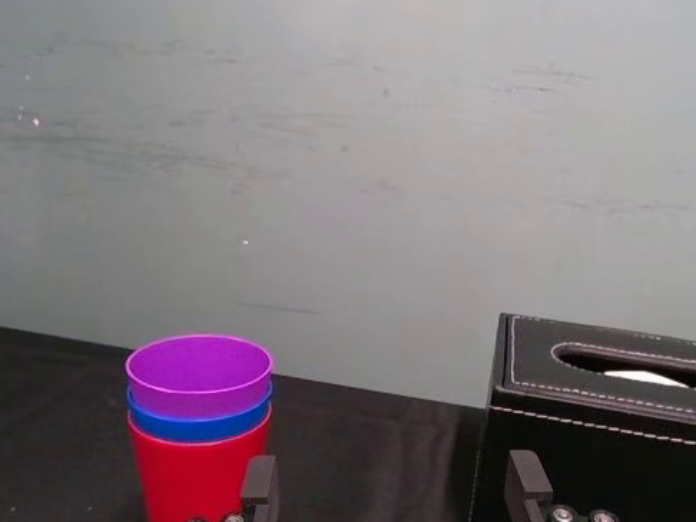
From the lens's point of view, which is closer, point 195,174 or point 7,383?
point 7,383

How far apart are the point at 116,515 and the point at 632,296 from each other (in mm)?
613

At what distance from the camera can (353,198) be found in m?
0.73

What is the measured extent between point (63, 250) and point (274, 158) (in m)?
0.36

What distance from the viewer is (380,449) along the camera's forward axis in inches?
14.86

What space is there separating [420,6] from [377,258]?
0.30 metres

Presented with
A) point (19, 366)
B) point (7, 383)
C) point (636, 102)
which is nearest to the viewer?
point (7, 383)

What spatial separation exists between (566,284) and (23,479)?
1.966ft

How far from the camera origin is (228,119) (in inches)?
29.47

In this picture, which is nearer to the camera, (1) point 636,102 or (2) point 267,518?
(2) point 267,518

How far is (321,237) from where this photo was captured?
752 mm

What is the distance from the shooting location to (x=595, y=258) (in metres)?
0.68

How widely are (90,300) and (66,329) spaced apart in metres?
0.07

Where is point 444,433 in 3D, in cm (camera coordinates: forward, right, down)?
(40.4, 7.1, 12.6)

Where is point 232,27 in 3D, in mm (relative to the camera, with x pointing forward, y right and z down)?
(723, -144, -289)

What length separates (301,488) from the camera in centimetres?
33.1

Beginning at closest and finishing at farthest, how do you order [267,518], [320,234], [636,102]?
[267,518], [636,102], [320,234]

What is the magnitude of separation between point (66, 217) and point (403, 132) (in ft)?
1.65

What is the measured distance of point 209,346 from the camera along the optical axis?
278 millimetres

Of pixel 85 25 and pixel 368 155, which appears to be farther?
pixel 85 25

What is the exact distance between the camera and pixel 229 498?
241 millimetres

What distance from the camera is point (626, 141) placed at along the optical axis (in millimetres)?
647

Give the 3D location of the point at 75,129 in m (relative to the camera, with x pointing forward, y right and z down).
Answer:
(0.800, -0.380, -0.182)
